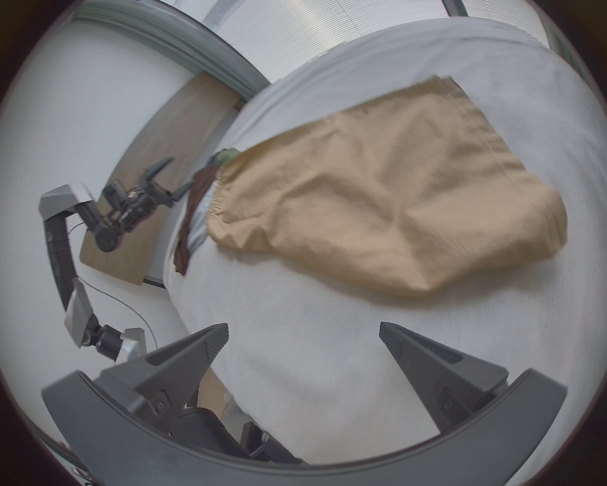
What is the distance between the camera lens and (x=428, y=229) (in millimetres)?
109

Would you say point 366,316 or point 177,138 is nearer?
point 366,316

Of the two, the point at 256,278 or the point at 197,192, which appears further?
the point at 197,192

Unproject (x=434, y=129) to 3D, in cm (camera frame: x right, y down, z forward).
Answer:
(13.6, -11.7, 11.9)

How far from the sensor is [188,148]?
79.8cm

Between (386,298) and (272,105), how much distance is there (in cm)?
70.5

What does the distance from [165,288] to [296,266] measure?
0.954m

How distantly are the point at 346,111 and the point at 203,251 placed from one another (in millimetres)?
445

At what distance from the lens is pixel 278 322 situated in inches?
6.86

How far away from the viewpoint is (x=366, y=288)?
0.129 meters

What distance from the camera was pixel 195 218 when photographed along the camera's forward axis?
43.9cm

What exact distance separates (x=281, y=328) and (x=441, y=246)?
170 millimetres

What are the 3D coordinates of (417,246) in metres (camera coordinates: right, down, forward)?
(0.090, 0.002, 0.113)

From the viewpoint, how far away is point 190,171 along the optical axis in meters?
0.829

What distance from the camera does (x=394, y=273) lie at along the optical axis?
109 mm

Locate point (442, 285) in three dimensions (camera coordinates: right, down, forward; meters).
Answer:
(0.099, 0.030, 0.093)

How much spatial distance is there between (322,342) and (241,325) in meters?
0.132

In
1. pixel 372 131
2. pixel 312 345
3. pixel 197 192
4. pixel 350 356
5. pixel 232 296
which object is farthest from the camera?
pixel 197 192

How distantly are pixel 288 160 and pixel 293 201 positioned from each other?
0.092m

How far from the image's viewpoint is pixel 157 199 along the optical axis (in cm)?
32.8

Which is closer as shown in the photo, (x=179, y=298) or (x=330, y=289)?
(x=330, y=289)

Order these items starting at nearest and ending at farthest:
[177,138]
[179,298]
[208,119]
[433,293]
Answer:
1. [433,293]
2. [179,298]
3. [177,138]
4. [208,119]

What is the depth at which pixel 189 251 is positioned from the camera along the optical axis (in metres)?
0.449
